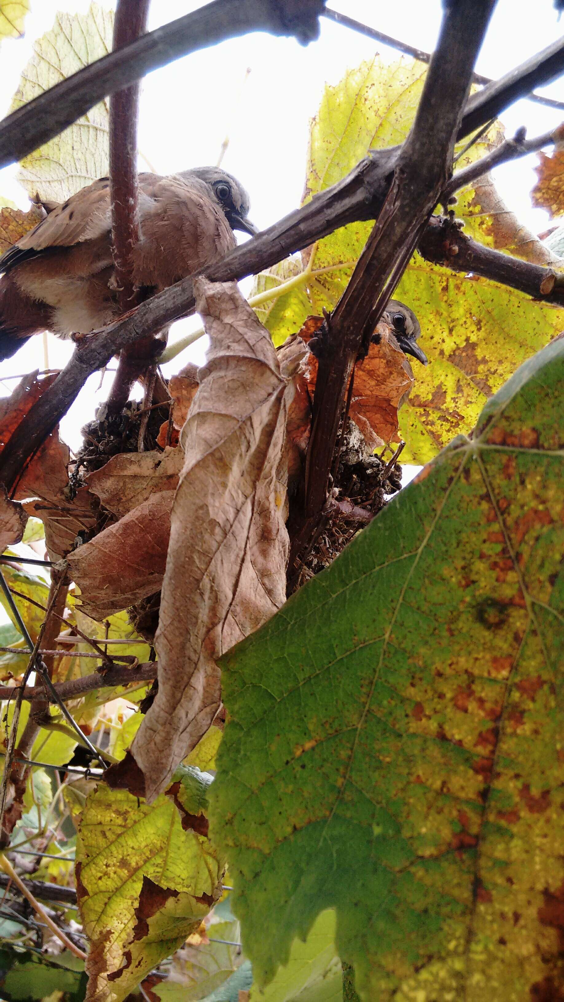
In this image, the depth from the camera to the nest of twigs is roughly 34.9cm.
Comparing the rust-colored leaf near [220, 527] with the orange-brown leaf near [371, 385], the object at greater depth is the orange-brown leaf.
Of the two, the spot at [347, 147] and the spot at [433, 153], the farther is the spot at [347, 147].
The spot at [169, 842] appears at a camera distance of 38.5cm.
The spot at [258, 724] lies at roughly 24.3cm from the camera.
